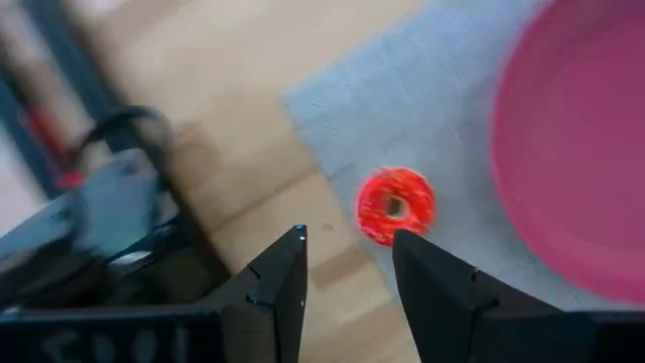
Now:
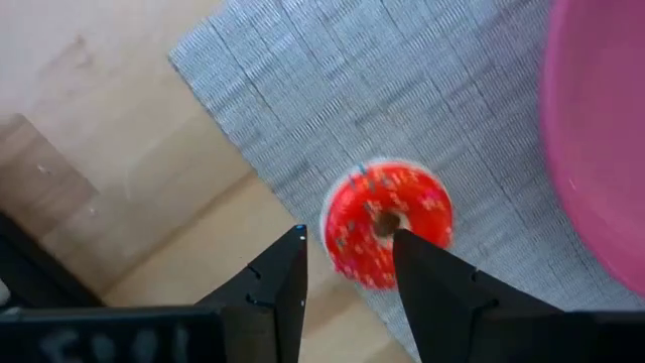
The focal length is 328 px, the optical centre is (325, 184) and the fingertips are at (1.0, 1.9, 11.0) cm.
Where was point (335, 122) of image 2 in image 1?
[371, 142]
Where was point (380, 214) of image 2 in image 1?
[390, 198]
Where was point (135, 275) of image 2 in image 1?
[237, 221]
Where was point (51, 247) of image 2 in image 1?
[192, 198]
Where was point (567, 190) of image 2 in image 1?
[511, 201]
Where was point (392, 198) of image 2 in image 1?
[399, 188]
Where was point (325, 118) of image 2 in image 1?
[365, 140]
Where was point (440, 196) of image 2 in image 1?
[429, 191]
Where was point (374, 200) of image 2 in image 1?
[388, 188]
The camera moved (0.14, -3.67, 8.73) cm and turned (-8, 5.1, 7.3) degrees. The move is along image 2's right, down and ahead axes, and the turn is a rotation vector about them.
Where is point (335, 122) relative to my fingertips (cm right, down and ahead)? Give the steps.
In image 1: (371, 142)
Lens distortion: small
With the camera's turn undone = (371, 142) rotated by (8, -5.1, -7.3) degrees = (334, 91)
Parallax in y = 91 − 122 = -31 px
Pixels from centre = 91 − 184 = -93 px
Depth = (focal length × move down − pixels from centre × move ahead) ÷ parallax = (328 × (-3.67) − (-93) × 8.73) ÷ (-31) = (-1203.76 − (-811.89)) ÷ (-31) = -391.87 ÷ (-31) = 12.6 cm
Right of the camera = (x − centre x) × depth ÷ focal length = (335 − 325) × 12.6 ÷ 328 = 0.4 cm
Down from the camera = (y − centre y) × depth ÷ focal length = (122 − 184) × 12.6 ÷ 328 = -2.4 cm
From the fingertips = (right, down, depth) − fingertips = (0.4, -2.4, 12.6) − (1.0, 1.9, 11.0) = (-0.6, -4.3, 1.6) cm
Between the fingers? no
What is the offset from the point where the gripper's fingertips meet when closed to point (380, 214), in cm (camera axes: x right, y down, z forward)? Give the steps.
In image 1: (390, 198)
Lens distortion: small
With the camera's turn undone = (390, 198) rotated by (8, -5.1, -7.3) degrees = (359, 146)
Parallax in y = 146 − 214 = -68 px
Pixels from centre = 146 − 184 = -38 px
Depth = (focal length × move down − pixels from centre × move ahead) ÷ parallax = (328 × (-3.67) − (-38) × 8.73) ÷ (-68) = (-1203.76 − (-331.74)) ÷ (-68) = -872.02 ÷ (-68) = 12.8 cm
Right of the camera = (x − centre x) × depth ÷ focal length = (380 − 325) × 12.8 ÷ 328 = 2.1 cm
Down from the camera = (y − centre y) × depth ÷ focal length = (214 − 184) × 12.8 ÷ 328 = 1.2 cm
From the fingertips = (right, down, depth) − fingertips = (2.1, 1.2, 12.8) − (1.0, 1.9, 11.0) = (1.1, -0.7, 1.8) cm
Between the fingers? no
